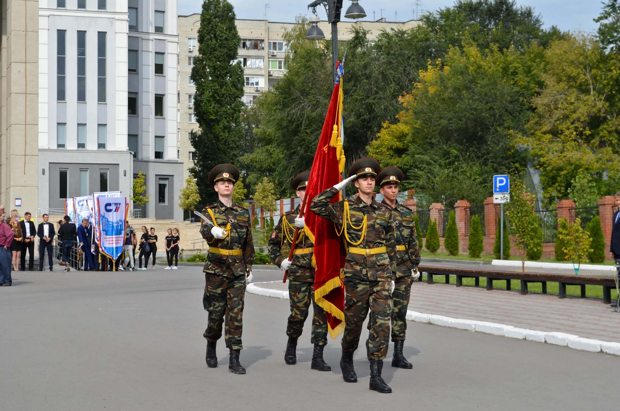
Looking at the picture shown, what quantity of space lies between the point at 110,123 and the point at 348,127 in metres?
18.5

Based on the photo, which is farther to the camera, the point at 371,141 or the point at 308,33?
the point at 371,141

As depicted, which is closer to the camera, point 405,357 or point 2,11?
point 405,357

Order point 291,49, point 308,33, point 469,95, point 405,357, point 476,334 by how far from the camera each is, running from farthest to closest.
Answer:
point 291,49 → point 469,95 → point 308,33 → point 476,334 → point 405,357

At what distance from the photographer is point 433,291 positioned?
1641 cm

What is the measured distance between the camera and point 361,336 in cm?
1024

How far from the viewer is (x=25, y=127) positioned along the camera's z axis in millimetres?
51781

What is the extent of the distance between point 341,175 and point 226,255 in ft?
5.33

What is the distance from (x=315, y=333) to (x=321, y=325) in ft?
0.34

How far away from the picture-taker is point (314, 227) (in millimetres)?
7938

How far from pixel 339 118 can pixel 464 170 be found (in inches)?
1307

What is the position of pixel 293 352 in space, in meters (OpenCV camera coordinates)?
(-0.18, 1.63, 8.11)

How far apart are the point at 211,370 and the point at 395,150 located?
4194 cm

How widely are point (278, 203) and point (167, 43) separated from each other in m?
17.6

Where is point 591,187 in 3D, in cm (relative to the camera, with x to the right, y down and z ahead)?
(1469, -96, 3803)

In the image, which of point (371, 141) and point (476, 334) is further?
point (371, 141)

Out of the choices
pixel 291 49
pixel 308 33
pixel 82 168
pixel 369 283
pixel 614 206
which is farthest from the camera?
pixel 291 49

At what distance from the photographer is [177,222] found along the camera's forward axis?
169 feet

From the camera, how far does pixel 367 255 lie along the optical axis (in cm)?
682

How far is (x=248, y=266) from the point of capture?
7660 mm

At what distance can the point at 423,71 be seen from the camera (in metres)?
50.6

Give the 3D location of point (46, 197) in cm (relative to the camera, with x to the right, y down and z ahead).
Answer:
(-1918, -57, 5316)

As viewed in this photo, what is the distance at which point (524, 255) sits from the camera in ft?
84.0
